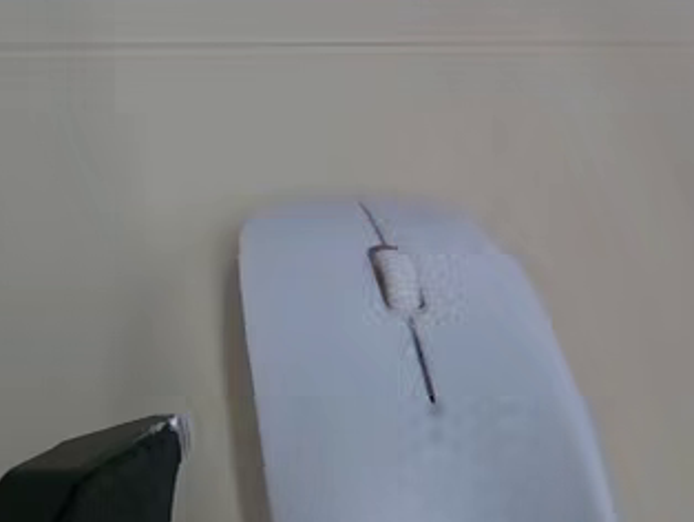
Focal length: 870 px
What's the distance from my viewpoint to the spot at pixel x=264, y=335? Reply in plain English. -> The camera is 0.156 metres from the spot at pixel x=264, y=335.
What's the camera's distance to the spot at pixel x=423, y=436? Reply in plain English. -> Estimated at 0.142 metres.
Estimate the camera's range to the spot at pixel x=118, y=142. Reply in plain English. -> It's about 0.193 metres away.
